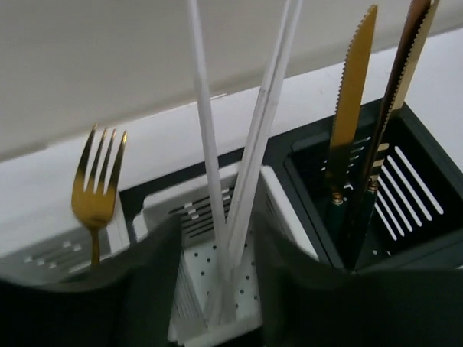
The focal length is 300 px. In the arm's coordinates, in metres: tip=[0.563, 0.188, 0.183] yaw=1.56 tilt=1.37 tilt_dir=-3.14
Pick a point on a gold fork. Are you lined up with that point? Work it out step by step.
Gold fork: at (94, 205)
Spot straight below the gripper: (223, 235)
Error right in the image ≈ -0.067 m
Error up in the image ≈ 0.011 m
Image right, in the arm's axes = (cos(yaw), sin(yaw)) = (cos(1.56), sin(1.56)) = (0.011, 1.000)
Image up, in the arm's axes = (-sin(yaw), cos(yaw)) = (-1.000, 0.011)
Move = error right · image right + error up · image up = -0.067 · (0.011, 1.000) + 0.011 · (-1.000, 0.011) = (-0.012, -0.067) m
Goal = tip + move = (0.563, 0.188) + (-0.012, -0.067) = (0.551, 0.121) m
Length of the move = √((-0.012)² + (-0.067)²) = 0.068 m
Lined up (within 0.02 m)? 0.068 ≥ 0.02, so no
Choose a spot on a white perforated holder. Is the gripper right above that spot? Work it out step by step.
White perforated holder: at (284, 205)
Spot straight below the gripper: (223, 235)
Error right in the image ≈ 0.035 m
Error up in the image ≈ 0.012 m
Image right, in the arm's axes = (cos(yaw), sin(yaw)) = (cos(1.56), sin(1.56)) = (0.011, 1.000)
Image up, in the arm's axes = (-sin(yaw), cos(yaw)) = (-1.000, 0.011)
Move = error right · image right + error up · image up = 0.035 · (0.011, 1.000) + 0.012 · (-1.000, 0.011) = (-0.012, 0.035) m
Goal = tip + move = (0.563, 0.188) + (-0.012, 0.035) = (0.551, 0.223) m
Length of the move = √((-0.012)² + 0.035²) = 0.037 m
Lined up (within 0.02 m)? 0.037 ≥ 0.02, so no
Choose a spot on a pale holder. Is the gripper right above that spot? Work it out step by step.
Pale holder: at (51, 255)
Spot straight below the gripper: (223, 235)
Error right in the image ≈ -0.109 m
Error up in the image ≈ -0.006 m
Image right, in the arm's axes = (cos(yaw), sin(yaw)) = (cos(1.56), sin(1.56)) = (0.011, 1.000)
Image up, in the arm's axes = (-sin(yaw), cos(yaw)) = (-1.000, 0.011)
Move = error right · image right + error up · image up = -0.109 · (0.011, 1.000) + (-0.006) · (-1.000, 0.011) = (0.005, -0.109) m
Goal = tip + move = (0.563, 0.188) + (0.005, -0.109) = (0.568, 0.079) m
Length of the move = √(0.005² + (-0.109)²) = 0.109 m
Lined up (within 0.02 m)? 0.109 ≥ 0.02, so no
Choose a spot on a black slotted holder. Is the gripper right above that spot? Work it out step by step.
Black slotted holder: at (433, 202)
Spot straight below the gripper: (223, 235)
Error right in the image ≈ 0.125 m
Error up in the image ≈ 0.017 m
Image right, in the arm's axes = (cos(yaw), sin(yaw)) = (cos(1.56), sin(1.56)) = (0.011, 1.000)
Image up, in the arm's axes = (-sin(yaw), cos(yaw)) = (-1.000, 0.011)
Move = error right · image right + error up · image up = 0.125 · (0.011, 1.000) + 0.017 · (-1.000, 0.011) = (-0.016, 0.125) m
Goal = tip + move = (0.563, 0.188) + (-0.016, 0.125) = (0.547, 0.313) m
Length of the move = √((-0.016)² + 0.125²) = 0.126 m
Lined up (within 0.02 m)? 0.126 ≥ 0.02, so no
